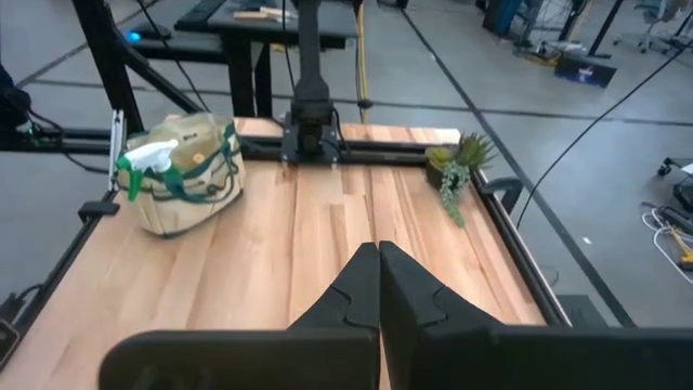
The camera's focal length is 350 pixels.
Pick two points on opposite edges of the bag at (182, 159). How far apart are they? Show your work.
Physical size: about 18.4 cm
Opposite edges: (175, 118), (195, 224)
Size in the image = sqrt((195 - 175)^2 + (224 - 118)^2) = 108 px
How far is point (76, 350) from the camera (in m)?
0.442
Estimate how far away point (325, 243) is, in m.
0.617
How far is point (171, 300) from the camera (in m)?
0.506
